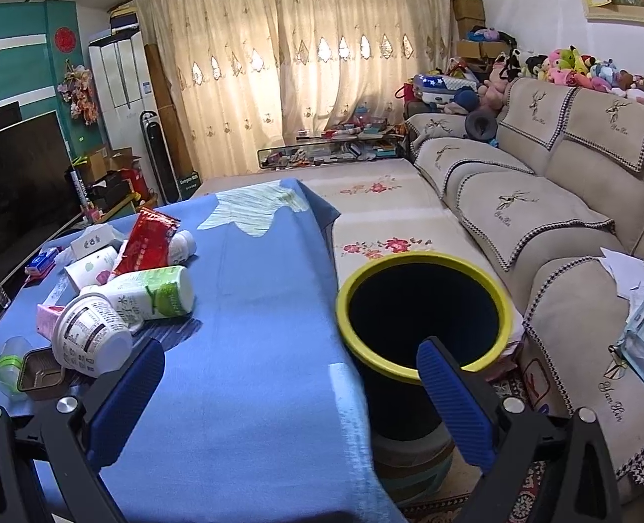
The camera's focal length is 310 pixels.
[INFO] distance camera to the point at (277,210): 0.521 metres
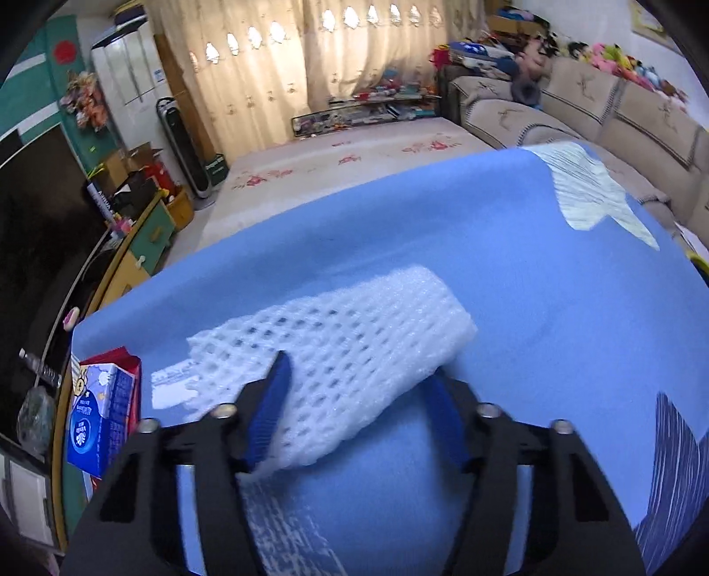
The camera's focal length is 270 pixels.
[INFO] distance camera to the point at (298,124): 1.920 metres
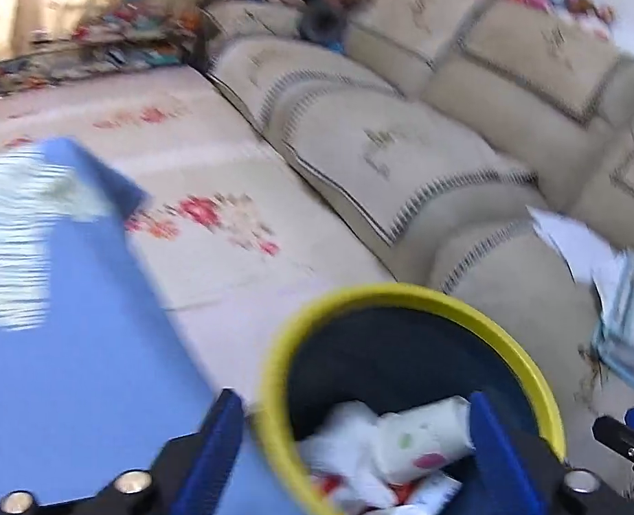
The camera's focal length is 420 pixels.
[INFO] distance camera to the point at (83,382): 0.181 metres
